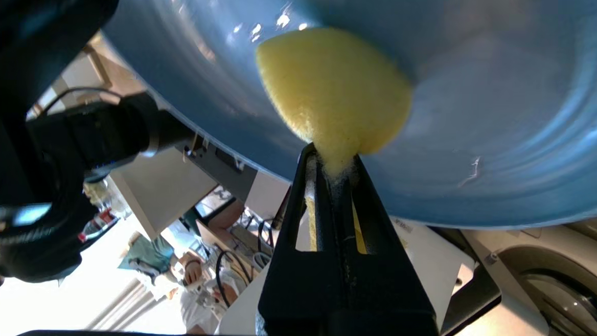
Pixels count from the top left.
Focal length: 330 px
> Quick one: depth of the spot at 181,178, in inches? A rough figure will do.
Looks like 69 inches.
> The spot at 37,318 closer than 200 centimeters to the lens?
No
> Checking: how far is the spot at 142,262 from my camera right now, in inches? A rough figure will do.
119 inches or so.
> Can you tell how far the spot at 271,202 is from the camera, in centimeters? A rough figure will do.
47 centimeters.
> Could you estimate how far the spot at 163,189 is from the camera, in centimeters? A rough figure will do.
The spot at 163,189 sits about 165 centimeters away.
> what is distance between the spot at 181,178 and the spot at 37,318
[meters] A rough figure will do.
It comes to 2.33 meters.
